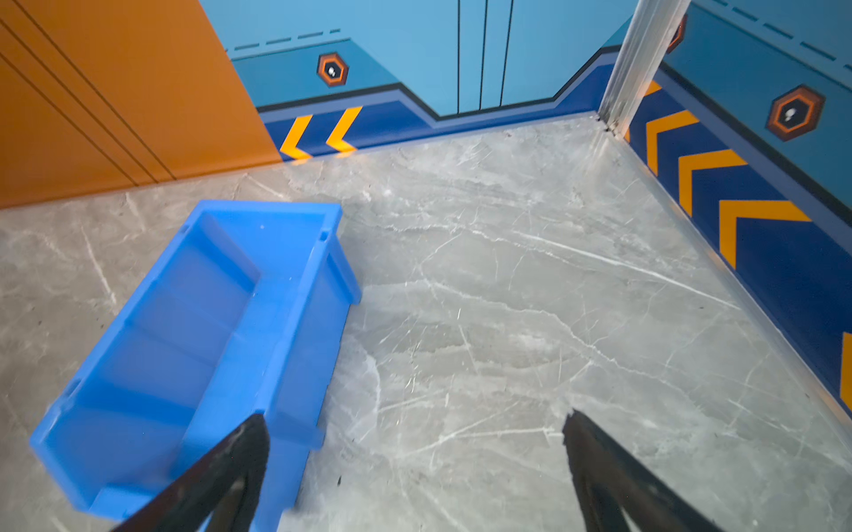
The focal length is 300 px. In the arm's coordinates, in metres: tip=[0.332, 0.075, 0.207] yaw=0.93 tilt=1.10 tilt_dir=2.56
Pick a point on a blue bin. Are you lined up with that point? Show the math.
Blue bin: pixel (220, 344)
Going straight down, the gripper lands at: (443, 465)
Error right in the image: about -0.234 m
Error up in the image: about 0.106 m
Image right, in the arm's axes = (cos(yaw), sin(yaw)) = (cos(0.93), sin(0.93)) = (0.598, 0.802)
Image up, in the arm's axes = (-sin(yaw), cos(yaw)) = (-0.802, 0.598)
Move = error right * image right + error up * image up = -0.234 * (0.598, 0.802) + 0.106 * (-0.802, 0.598) = (-0.225, -0.124) m
Target = tip + move = (0.332, 0.075) + (-0.225, -0.124) = (0.107, -0.049) m
Distance to move = sqrt((-0.225)^2 + (-0.124)^2) = 0.257 m
Lined up (within 0.02 m)? 0.257 >= 0.02, so no
